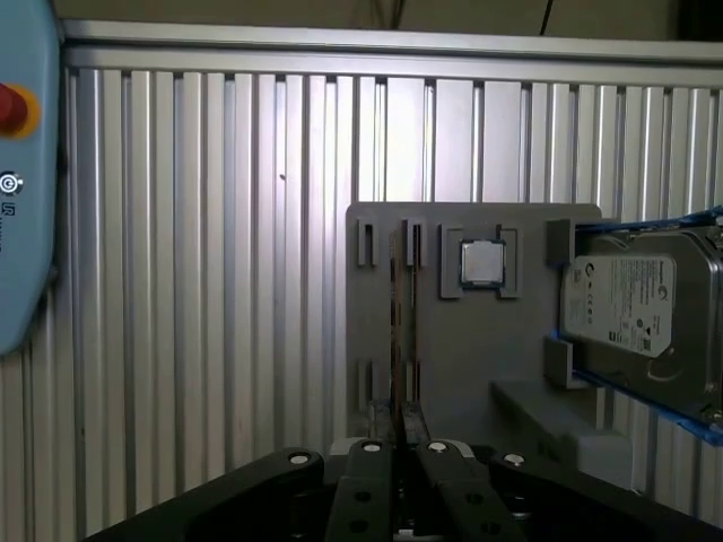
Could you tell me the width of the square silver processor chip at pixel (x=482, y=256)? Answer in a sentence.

The width across the square silver processor chip at pixel (x=482, y=256) works out to 0.034 meters.

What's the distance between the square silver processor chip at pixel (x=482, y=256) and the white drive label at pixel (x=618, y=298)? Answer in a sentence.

The direct distance between the square silver processor chip at pixel (x=482, y=256) and the white drive label at pixel (x=618, y=298) works out to 0.097 meters.

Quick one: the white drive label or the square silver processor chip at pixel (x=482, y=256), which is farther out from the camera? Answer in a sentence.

Of the square silver processor chip at pixel (x=482, y=256) and the white drive label, the one sitting further away is the square silver processor chip.

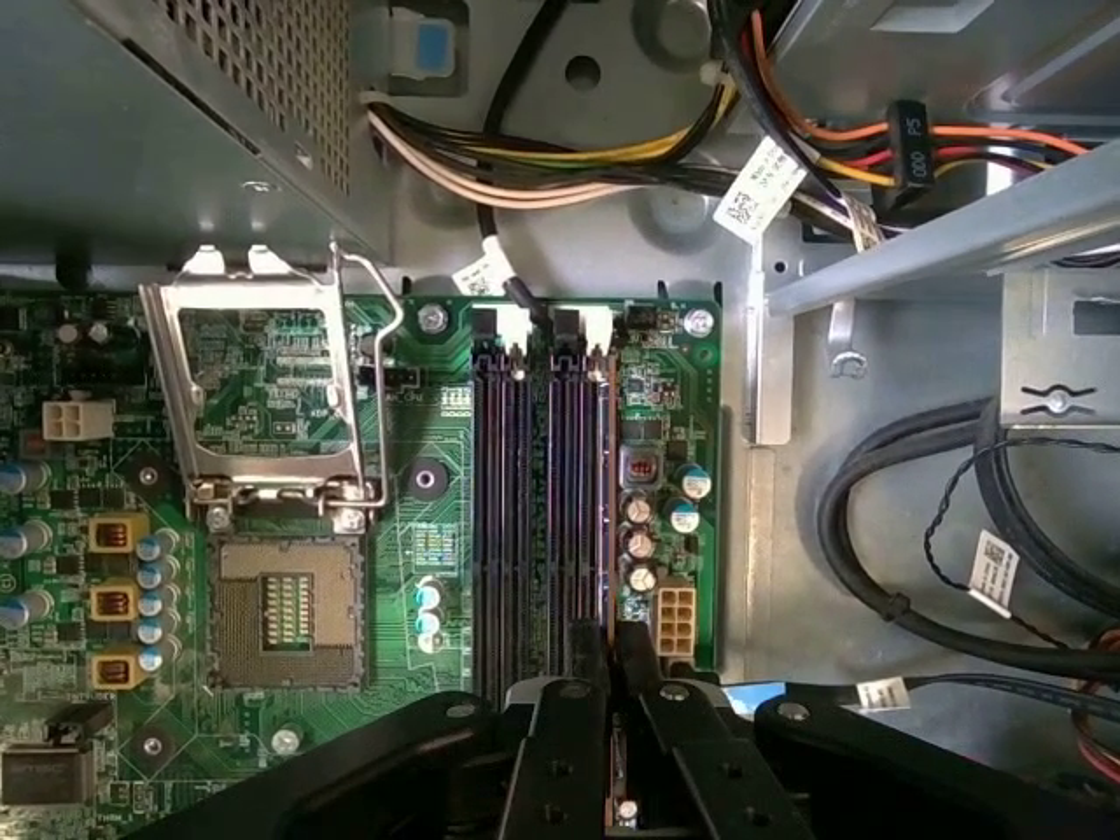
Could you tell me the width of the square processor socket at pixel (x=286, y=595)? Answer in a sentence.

The width across the square processor socket at pixel (x=286, y=595) works out to 0.040 meters.

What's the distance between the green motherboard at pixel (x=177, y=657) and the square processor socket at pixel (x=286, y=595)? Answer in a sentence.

The direct distance between the green motherboard at pixel (x=177, y=657) and the square processor socket at pixel (x=286, y=595) works out to 0.035 meters.

